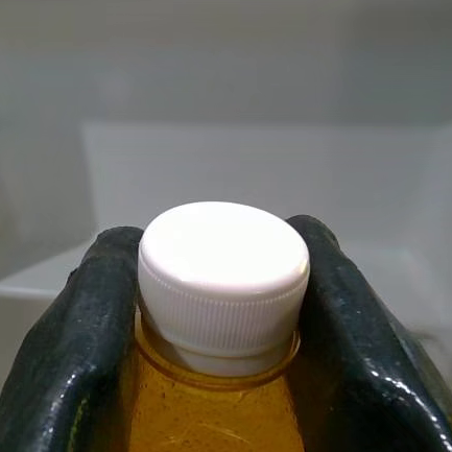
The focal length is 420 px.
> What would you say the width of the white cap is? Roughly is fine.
Around 1 inch.
